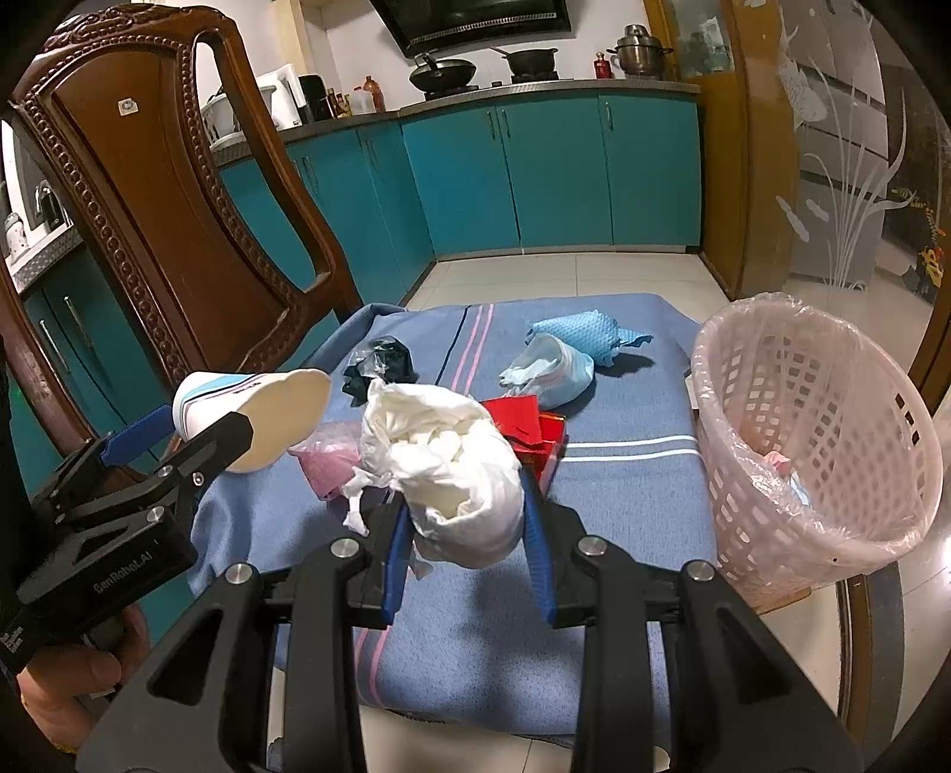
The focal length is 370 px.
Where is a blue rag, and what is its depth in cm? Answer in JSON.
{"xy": [580, 336], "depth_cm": 31.5}
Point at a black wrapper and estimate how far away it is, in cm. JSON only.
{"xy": [381, 363], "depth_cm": 36.2}
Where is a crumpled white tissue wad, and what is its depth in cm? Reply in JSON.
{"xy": [452, 476], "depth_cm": 10.2}
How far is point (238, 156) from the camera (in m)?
0.571
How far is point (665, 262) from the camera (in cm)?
136.3
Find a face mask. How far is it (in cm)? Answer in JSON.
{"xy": [547, 372], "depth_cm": 28.1}
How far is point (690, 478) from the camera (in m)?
0.222
